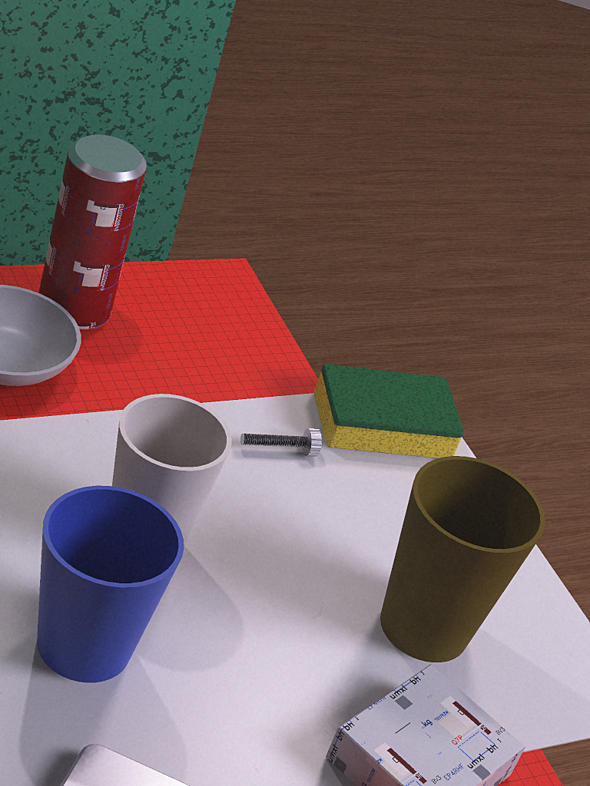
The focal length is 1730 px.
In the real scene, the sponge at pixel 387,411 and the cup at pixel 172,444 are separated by 20 cm, point to point.
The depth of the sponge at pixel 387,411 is 119 cm.
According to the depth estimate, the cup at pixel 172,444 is 105 cm from the camera.
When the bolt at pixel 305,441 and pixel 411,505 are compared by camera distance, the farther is the bolt at pixel 305,441.
